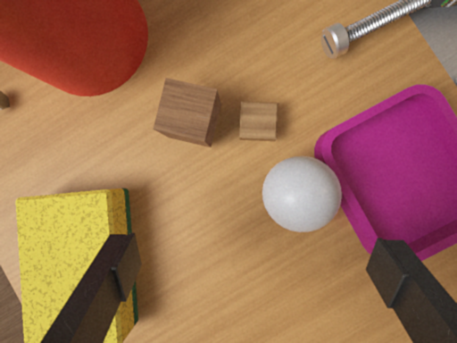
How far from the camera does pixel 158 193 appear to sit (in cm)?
16.9

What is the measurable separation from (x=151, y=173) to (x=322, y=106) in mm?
122

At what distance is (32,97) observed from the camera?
0.176 m

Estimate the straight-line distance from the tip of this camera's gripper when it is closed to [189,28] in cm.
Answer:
15.1

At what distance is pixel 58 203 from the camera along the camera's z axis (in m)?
0.146

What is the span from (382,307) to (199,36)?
0.215 meters

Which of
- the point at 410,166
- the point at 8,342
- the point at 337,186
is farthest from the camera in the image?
the point at 8,342

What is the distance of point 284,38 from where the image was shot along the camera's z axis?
167 millimetres

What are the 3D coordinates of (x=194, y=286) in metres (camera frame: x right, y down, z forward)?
(-0.023, 0.077, 0.166)

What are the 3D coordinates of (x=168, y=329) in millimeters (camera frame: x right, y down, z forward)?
(-40, 105, 166)

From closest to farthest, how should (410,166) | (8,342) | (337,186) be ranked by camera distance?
1. (337,186)
2. (410,166)
3. (8,342)

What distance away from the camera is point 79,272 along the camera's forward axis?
14.4 centimetres

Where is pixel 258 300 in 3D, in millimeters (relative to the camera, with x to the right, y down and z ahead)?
(20, 84, 164)

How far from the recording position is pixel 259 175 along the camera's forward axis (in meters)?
0.166

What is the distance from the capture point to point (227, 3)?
170 millimetres

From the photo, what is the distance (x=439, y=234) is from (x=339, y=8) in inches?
6.13

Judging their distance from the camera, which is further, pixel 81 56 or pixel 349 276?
pixel 349 276

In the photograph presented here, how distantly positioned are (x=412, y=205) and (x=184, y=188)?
0.146 m

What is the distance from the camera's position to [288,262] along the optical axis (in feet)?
0.535

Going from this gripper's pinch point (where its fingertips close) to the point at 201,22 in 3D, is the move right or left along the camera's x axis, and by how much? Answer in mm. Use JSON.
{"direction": "left", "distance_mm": 30}

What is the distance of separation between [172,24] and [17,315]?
1.123m

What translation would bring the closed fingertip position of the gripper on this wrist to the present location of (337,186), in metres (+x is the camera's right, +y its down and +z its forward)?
(0.045, -0.028, 0.017)

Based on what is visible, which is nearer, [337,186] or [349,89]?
[337,186]

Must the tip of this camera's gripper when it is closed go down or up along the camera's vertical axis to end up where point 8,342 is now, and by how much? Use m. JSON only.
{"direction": "down", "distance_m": 0.543}

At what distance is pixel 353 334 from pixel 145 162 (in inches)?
6.93

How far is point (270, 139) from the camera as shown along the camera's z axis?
15.8 cm

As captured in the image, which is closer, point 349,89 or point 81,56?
point 81,56
